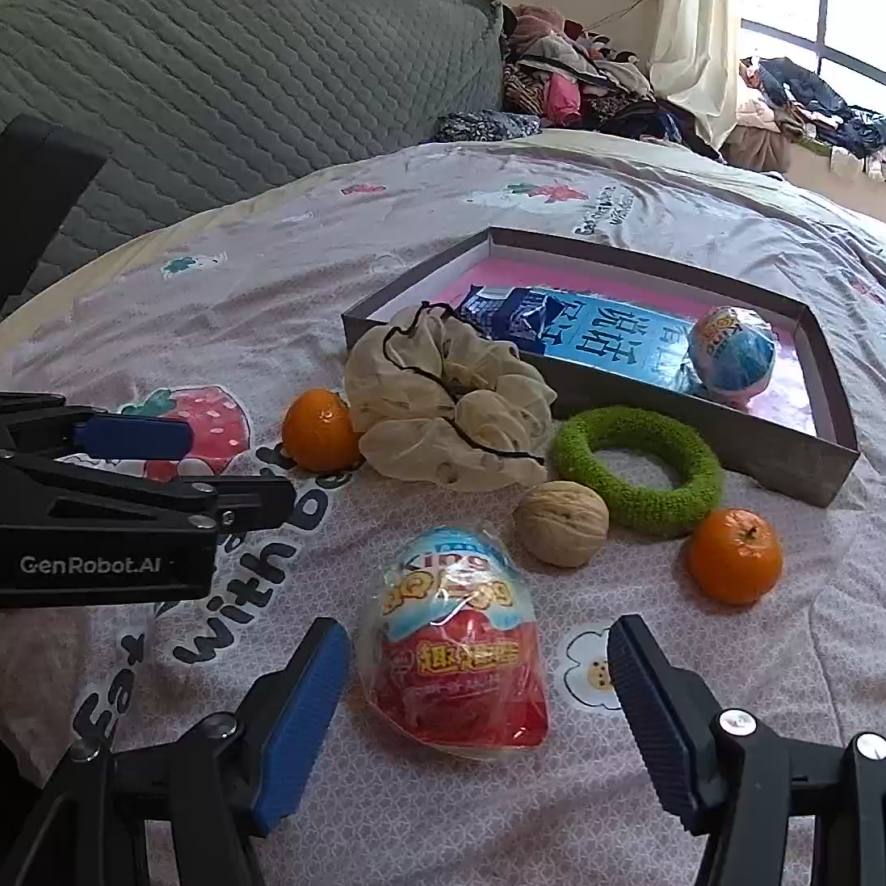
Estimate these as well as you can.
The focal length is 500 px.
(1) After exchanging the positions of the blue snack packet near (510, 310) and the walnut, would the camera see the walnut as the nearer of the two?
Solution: No.
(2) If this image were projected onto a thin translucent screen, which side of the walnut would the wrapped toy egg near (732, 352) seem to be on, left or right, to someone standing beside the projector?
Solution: Right.
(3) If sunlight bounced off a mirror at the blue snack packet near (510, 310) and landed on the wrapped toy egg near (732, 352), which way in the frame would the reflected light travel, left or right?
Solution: Right.
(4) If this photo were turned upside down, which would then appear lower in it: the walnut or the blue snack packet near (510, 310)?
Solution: The blue snack packet.
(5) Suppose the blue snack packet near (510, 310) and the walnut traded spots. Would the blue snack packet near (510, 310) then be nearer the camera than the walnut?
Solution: Yes.
